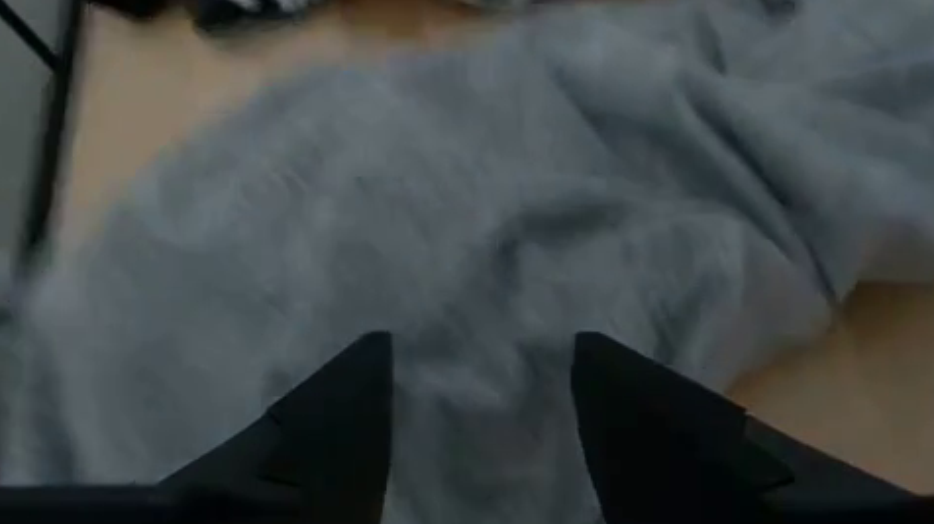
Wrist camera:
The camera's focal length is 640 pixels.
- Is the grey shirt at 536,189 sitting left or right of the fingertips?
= right
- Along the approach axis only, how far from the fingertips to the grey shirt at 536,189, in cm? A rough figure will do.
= 11
